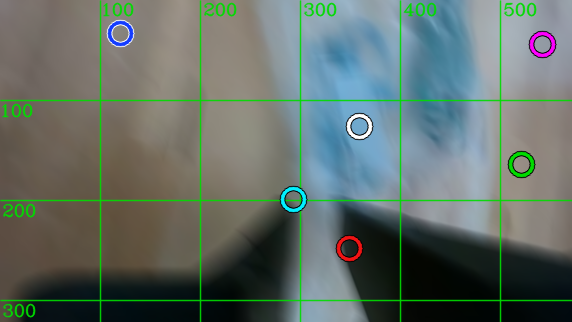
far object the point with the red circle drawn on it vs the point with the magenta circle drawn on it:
point with the magenta circle drawn on it
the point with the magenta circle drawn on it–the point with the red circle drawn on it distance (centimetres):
32.5
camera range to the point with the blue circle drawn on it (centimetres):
9.2
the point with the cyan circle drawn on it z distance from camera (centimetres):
12.7
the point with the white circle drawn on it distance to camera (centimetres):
14.5
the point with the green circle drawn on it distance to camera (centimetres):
25.5
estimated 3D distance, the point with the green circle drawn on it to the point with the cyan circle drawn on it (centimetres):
24.1
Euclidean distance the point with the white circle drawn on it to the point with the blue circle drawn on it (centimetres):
10.5
